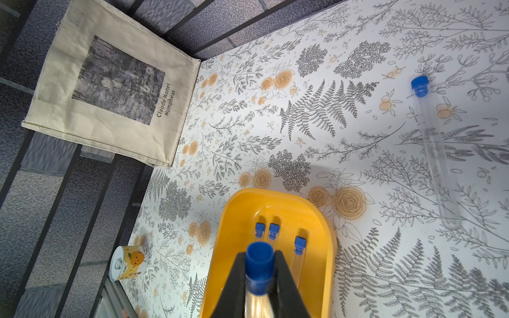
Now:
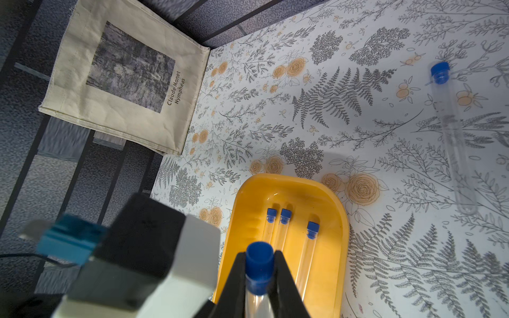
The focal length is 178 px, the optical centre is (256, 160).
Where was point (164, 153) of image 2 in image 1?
[154, 165]
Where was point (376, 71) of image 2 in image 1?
[359, 83]
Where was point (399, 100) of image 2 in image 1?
[382, 113]
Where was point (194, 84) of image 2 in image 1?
[184, 96]
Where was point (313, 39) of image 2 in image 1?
[299, 52]
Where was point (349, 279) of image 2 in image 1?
[338, 298]
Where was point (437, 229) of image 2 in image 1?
[423, 244]
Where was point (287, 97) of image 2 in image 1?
[275, 108]
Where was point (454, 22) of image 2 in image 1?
[432, 37]
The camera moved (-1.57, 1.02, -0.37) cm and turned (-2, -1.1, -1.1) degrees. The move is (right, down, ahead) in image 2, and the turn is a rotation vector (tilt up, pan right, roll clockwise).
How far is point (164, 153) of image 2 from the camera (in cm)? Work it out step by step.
Match in image 1: (154, 165)
Lens distortion: small
With the camera's turn undone = (154, 165) rotated by (2, 1.1, 1.1) degrees = (158, 157)
Disparity in x = 158 - 164 = -6 px, too small to triangulate
Depth ≈ 62.9 cm
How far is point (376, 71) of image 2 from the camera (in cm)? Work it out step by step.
Match in image 1: (359, 83)
Lens distortion: small, but non-square pixels can throw off triangulation
Depth ≈ 26.4 cm
